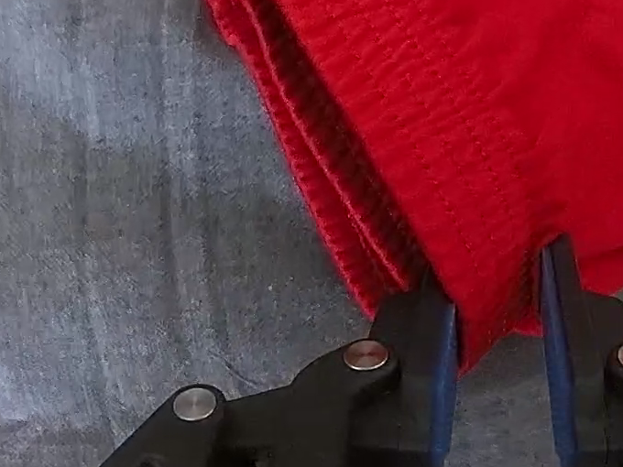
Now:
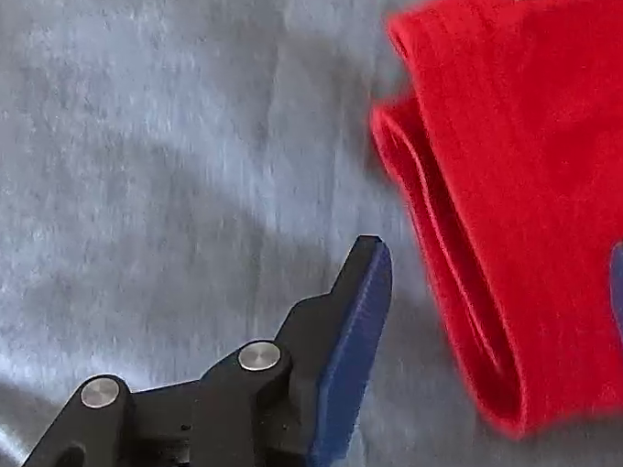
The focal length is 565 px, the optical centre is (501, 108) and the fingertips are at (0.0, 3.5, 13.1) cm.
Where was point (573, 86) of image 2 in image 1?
out of view
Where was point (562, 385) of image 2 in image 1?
[482, 284]
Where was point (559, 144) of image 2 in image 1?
out of view
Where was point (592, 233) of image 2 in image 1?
[489, 87]
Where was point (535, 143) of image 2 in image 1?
out of view
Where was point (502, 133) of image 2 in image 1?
out of view
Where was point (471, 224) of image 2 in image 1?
[332, 83]
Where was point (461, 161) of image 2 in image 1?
[311, 2]
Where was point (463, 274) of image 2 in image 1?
[328, 147]
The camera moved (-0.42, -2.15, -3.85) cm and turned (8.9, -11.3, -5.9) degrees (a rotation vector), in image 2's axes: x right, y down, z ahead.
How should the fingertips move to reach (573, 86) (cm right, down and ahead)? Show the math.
In image 1: out of view, so can't triangulate
Estimated depth ≈ 18.8 cm
Right of the camera = (x - centre x) · depth / focal length = (573 - 501) · 18.8 / 565 = 2.4 cm
Down from the camera = (y - centre y) · depth / focal length = (86 - 108) · 18.8 / 565 = -0.7 cm
Offset = (right, down, depth) - fingertips = (2.4, -0.7, 18.8) - (0.0, 3.5, 13.1) = (2.4, -4.2, 5.7) cm
If I closed now, would that point be between the fingertips? no
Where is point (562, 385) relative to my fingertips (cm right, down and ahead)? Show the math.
In image 1: (482, 284)
Lens distortion: too large to triangulate
Estimated depth ≈ 14.7 cm
Right of the camera ≈ 1.8 cm
Down from the camera ≈ 7.9 cm
Offset = (right, down, depth) - fingertips = (1.8, 7.9, 14.7) - (0.0, 3.5, 13.1) = (1.8, 4.4, 1.6) cm
If I closed now, would that point be between the fingertips? no
